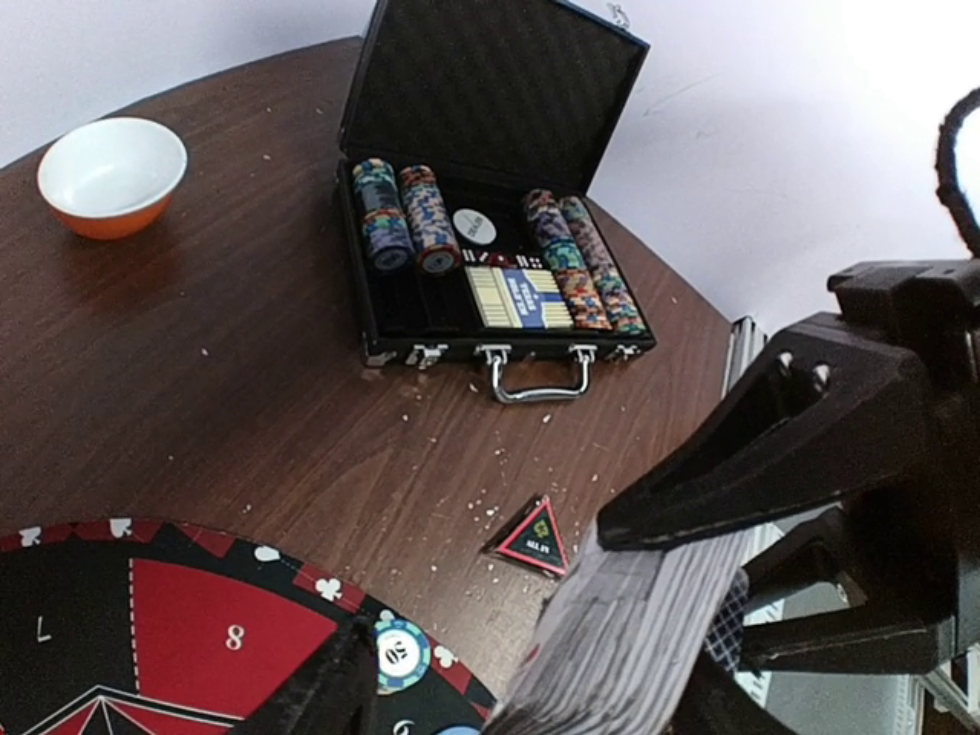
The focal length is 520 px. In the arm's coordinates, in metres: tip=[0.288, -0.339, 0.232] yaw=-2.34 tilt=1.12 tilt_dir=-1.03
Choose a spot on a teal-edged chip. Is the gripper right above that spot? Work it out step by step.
Teal-edged chip: pixel (403, 643)
Where the gripper would land: (509, 645)
Offset right in the picture ≈ 0.032 m (as if seen from straight overhead; perspective puts the point's pixel left of the landing spot)
Offset up in the picture ≈ 0.020 m
Picture right, in the arm's axes = (cos(yaw), sin(yaw)) = (cos(-2.34), sin(-2.34)) = (-0.696, -0.718)
Picture up, in the arm's axes = (-sin(yaw), cos(yaw)) = (0.718, -0.696)
Move = offset right × picture right + offset up × picture up = 0.032 × (-0.696, -0.718) + 0.020 × (0.718, -0.696) = (-0.008, -0.037) m
Goal = tip + move = (0.288, -0.339) + (-0.008, -0.037) = (0.280, -0.376) m
Distance to move = √((-0.008)² + (-0.037)²) = 0.038 m
Lined up (within 0.02 m)? 0.038 ≥ 0.02, so no
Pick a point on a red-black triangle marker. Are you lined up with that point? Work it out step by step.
Red-black triangle marker: pixel (529, 542)
Where the gripper would land: (509, 645)
Offset right in the picture ≈ 0.124 m
Offset up in the picture ≈ 0.102 m
Picture right, in the arm's axes = (cos(yaw), sin(yaw)) = (cos(-2.34), sin(-2.34)) = (-0.696, -0.718)
Picture up, in the arm's axes = (-sin(yaw), cos(yaw)) = (0.718, -0.696)
Move = offset right × picture right + offset up × picture up = 0.124 × (-0.696, -0.718) + 0.102 × (0.718, -0.696) = (-0.013, -0.160) m
Goal = tip + move = (0.288, -0.339) + (-0.013, -0.160) = (0.275, -0.499) m
Distance to move = √((-0.013)² + (-0.160)²) = 0.161 m
Lined up (within 0.02 m)? 0.161 ≥ 0.02, so no
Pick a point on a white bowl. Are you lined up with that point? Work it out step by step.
White bowl: pixel (111, 176)
Where the gripper would land: (509, 645)
Offset right in the picture ≈ -0.263 m
Offset up in the picture ≈ 0.296 m
Picture right, in the arm's axes = (cos(yaw), sin(yaw)) = (cos(-2.34), sin(-2.34)) = (-0.696, -0.718)
Picture up, in the arm's axes = (-sin(yaw), cos(yaw)) = (0.718, -0.696)
Move = offset right × picture right + offset up × picture up = -0.263 × (-0.696, -0.718) + 0.296 × (0.718, -0.696) = (0.396, -0.017) m
Goal = tip + move = (0.288, -0.339) + (0.396, -0.017) = (0.684, -0.356) m
Distance to move = √(0.396² + (-0.017)²) = 0.396 m
Lined up (within 0.02 m)? 0.396 ≥ 0.02, so no
